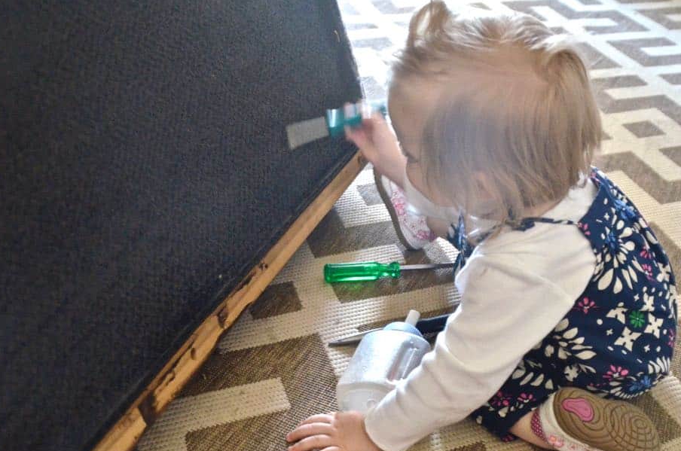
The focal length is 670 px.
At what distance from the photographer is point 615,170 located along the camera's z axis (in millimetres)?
1207

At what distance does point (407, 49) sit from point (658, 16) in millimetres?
1634

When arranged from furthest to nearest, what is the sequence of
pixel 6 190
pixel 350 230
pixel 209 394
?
1. pixel 350 230
2. pixel 209 394
3. pixel 6 190

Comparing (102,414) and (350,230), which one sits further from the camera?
(350,230)

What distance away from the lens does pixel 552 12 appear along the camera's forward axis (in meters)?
1.91

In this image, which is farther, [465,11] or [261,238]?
[261,238]

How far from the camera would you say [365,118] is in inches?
34.8

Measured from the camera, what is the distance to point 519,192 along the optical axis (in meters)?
0.60

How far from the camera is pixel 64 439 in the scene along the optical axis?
21.9 inches

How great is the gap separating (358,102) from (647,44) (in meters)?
1.14

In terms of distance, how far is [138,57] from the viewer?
2.03 ft

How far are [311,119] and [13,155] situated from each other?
1.37 ft

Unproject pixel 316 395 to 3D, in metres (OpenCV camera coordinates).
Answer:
(-0.03, 0.20, 0.77)

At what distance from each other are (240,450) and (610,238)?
0.44 meters

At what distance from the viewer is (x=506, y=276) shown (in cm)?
62

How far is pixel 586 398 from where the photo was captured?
0.70 metres

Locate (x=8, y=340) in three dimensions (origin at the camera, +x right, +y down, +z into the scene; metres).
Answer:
(-0.25, 0.09, 0.51)

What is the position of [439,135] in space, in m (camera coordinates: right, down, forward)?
(0.09, -0.08, 0.60)

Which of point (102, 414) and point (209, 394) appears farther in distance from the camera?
point (209, 394)

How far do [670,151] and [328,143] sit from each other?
0.74m

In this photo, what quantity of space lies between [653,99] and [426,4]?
1.03m

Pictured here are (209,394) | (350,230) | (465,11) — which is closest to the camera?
(465,11)

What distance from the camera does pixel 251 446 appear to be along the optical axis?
27.9 inches
